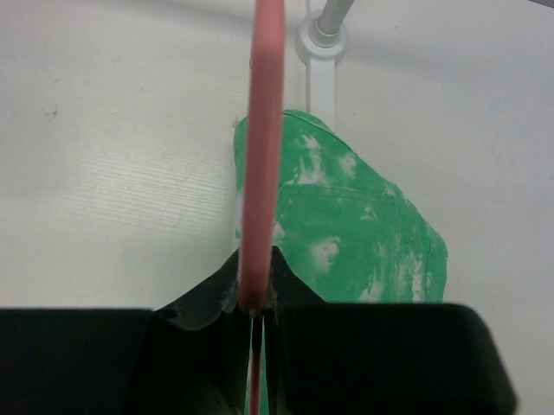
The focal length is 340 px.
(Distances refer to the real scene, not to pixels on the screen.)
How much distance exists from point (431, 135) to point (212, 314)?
0.433 m

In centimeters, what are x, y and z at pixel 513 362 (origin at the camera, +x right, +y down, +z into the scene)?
(31.7, 19.8, 44.2)

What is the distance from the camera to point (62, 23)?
0.355m

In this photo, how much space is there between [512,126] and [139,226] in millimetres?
493

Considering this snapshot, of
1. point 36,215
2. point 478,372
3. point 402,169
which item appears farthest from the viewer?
point 402,169

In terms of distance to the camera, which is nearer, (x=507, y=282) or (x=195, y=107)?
(x=195, y=107)

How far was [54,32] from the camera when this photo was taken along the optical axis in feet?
1.158

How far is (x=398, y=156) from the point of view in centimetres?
42.0

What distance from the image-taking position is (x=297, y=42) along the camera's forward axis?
388 mm

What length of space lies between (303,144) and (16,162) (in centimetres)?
29.7

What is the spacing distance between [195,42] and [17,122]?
0.670ft

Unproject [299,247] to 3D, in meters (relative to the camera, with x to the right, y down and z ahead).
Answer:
(0.018, 0.025, 0.240)

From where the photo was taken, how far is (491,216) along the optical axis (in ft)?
1.449

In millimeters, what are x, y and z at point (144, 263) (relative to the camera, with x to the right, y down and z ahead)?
(-139, 54, 362)

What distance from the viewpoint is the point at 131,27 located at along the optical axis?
367 millimetres

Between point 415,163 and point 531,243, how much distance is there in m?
0.202

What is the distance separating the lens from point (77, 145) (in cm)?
35.4

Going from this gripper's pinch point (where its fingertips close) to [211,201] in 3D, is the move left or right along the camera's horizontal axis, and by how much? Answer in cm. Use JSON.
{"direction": "left", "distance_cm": 6.4}

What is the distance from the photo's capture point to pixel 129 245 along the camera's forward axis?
1.182 ft

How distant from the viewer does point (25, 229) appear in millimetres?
343

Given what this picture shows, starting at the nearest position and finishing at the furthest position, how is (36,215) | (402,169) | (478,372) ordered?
(478,372)
(36,215)
(402,169)

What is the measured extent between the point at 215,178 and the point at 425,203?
10.28 inches

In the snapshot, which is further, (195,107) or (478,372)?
(195,107)

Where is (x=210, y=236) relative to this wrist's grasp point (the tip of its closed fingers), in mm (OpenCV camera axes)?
(-64, 9, 226)

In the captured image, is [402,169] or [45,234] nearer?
[45,234]

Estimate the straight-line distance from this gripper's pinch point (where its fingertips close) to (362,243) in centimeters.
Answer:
13.6

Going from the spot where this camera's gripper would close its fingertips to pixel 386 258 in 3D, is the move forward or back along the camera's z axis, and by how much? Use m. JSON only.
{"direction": "forward", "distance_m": 0.120}
